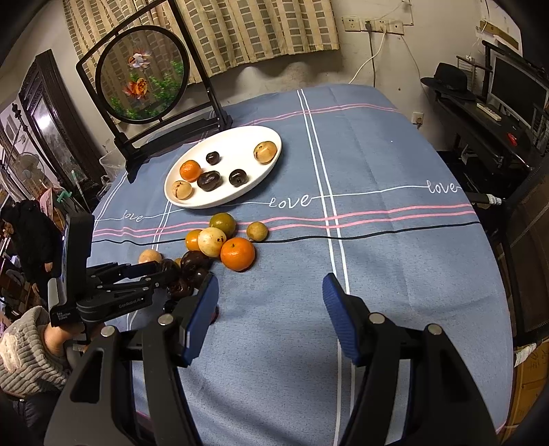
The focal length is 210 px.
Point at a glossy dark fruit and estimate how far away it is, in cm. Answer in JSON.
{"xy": [208, 180], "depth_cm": 37.1}
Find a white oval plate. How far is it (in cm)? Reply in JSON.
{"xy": [235, 144], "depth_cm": 46.1}
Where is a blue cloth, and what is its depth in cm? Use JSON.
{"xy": [271, 378], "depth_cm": 17.7}
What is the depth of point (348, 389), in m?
0.15
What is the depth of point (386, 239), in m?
0.23
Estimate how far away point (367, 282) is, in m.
0.21
